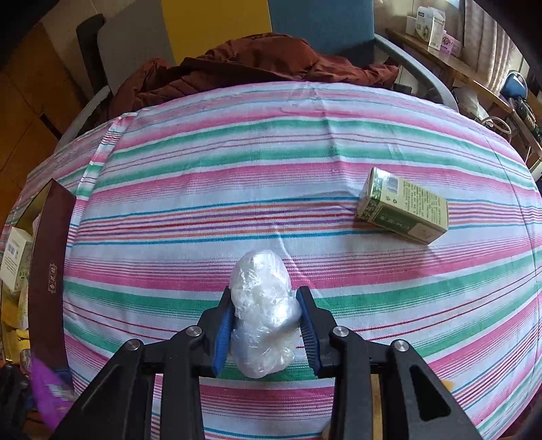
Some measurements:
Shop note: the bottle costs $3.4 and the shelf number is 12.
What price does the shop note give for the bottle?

The note gives a price of $3.4 for the bottle.

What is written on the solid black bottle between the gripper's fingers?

The bottle is whitish and translucent, not black.

Out of the spot at pixel 290,99 and the spot at pixel 396,277, which is closer in? Use a full sentence.

In the depth comparison of the spot at pixel 290,99 and the spot at pixel 396,277, the closer one is the spot at pixel 396,277.

What's the depth of the spot at pixel 107,173 in this frame? Roughly is fine. Use a full sentence.

The z-distance from the camera to the spot at pixel 107,173 is 0.21 metres.

So how far away from us is the rust-red jacket seen at 257,64 in this picture? Roughly is fine. Use a full sentence.

By my estimate, the rust-red jacket seen at 257,64 is 0.28 metres from the camera.

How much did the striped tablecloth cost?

Can't tell from the photo.

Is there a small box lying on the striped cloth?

Yes, there is.

